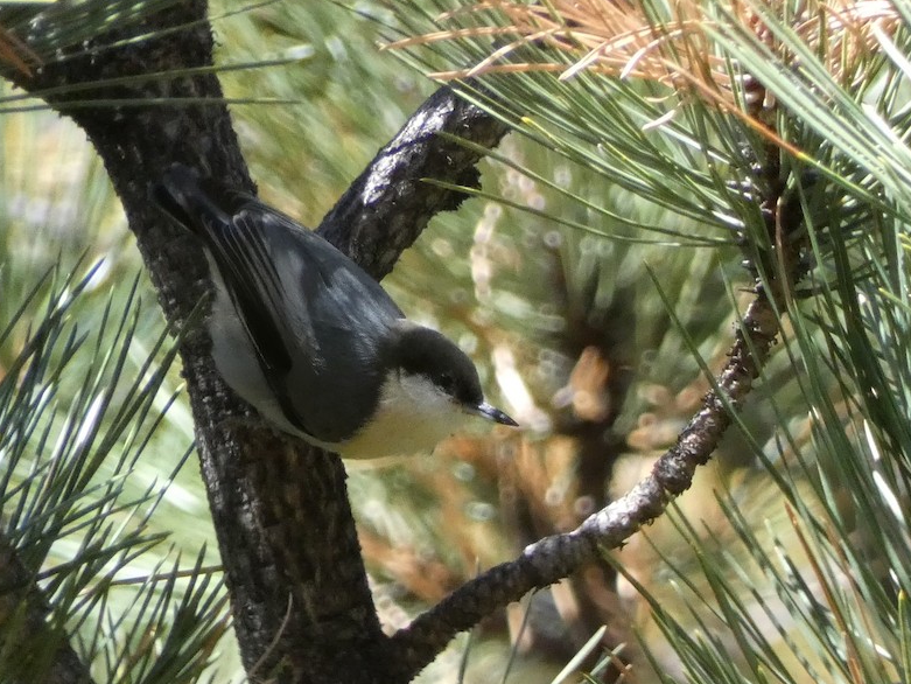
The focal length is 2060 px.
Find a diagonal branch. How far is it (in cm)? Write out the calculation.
Location: (604, 521)
Edges: (400, 679), (776, 341)
Span in the image = sqrt((776 - 400)^2 + (679 - 341)^2) = 506 px
Actual span: about 12.0 cm
Depth = focal length * actual span / span in the image = 2060 * 12.0 / 506 = 48.9 cm
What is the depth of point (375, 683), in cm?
51.5
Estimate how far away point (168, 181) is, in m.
0.51
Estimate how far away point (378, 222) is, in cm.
53.0
